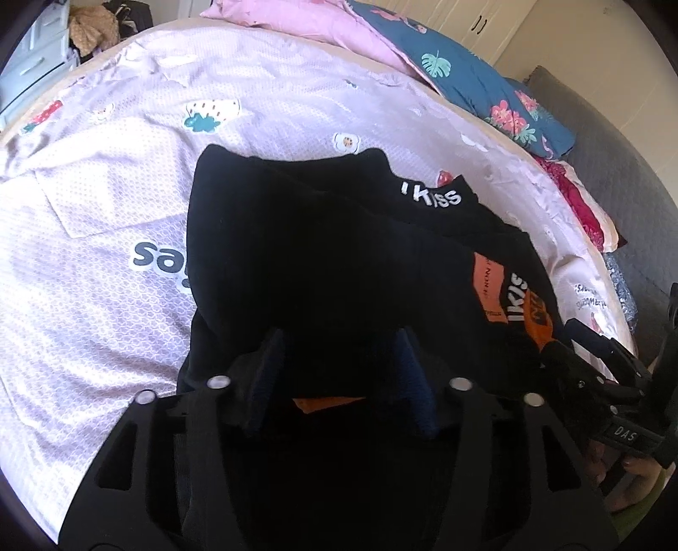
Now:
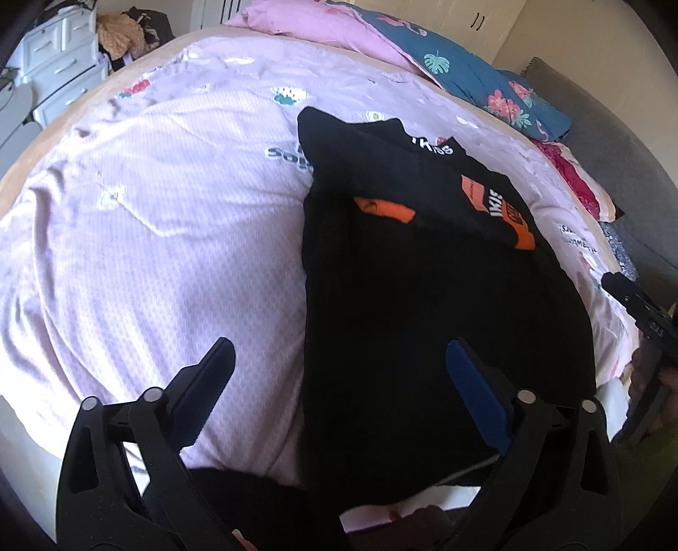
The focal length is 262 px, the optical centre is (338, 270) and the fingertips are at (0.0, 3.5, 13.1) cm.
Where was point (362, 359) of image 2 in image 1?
out of view
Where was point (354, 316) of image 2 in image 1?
out of view
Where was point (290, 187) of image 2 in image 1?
[159, 340]
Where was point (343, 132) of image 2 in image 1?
[267, 198]
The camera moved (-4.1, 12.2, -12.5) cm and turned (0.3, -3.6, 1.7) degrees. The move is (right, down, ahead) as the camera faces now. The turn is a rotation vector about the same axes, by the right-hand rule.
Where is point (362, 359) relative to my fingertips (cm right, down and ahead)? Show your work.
In image 1: out of view, so can't triangulate
Depth ≈ 15.8 cm
Right of the camera ≈ 1.5 cm
Down from the camera ≈ 5.6 cm
From the fingertips = (right, down, depth) − fingertips = (1.5, 5.6, 15.8) − (0.0, 3.5, 13.1) = (1.5, 2.1, 2.7) cm
Between the fingers? no
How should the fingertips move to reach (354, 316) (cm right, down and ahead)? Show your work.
In image 1: out of view, so can't triangulate
Depth ≈ 16.8 cm
Right of the camera = (x − centre x) × depth / focal length = (354 − 338) × 16.8 / 262 = 1.0 cm
Down from the camera = (y − centre y) × depth / focal length = (316 − 270) × 16.8 / 262 = 2.9 cm
From the fingertips = (right, down, depth) − fingertips = (1.0, 2.9, 16.8) − (0.0, 3.5, 13.1) = (1.0, -0.6, 3.7) cm
Between the fingers? no
